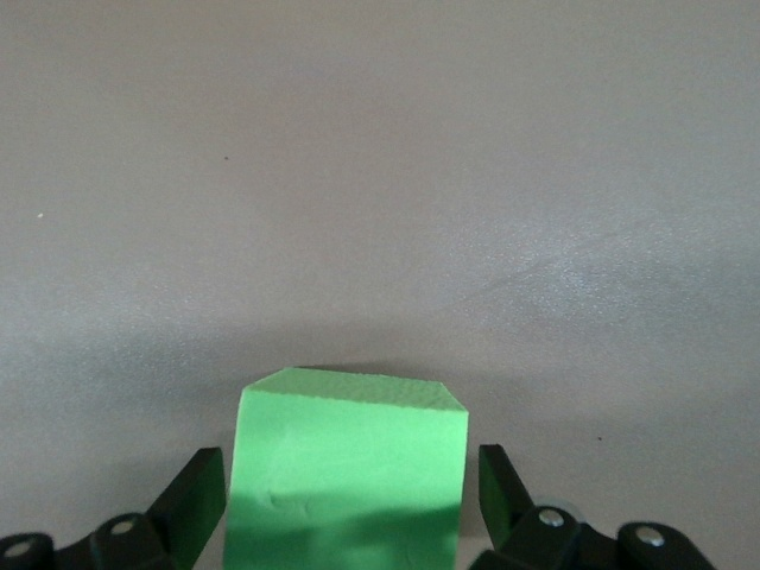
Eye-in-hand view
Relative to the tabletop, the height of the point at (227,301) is 0 mm.
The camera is 180 mm above the tabletop.
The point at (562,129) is 0 mm above the tabletop.
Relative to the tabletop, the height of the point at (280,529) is 59 mm.
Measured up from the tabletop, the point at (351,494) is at 59 mm.
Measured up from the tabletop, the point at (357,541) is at 59 mm.
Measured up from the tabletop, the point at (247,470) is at 59 mm.
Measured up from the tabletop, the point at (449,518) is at 58 mm.
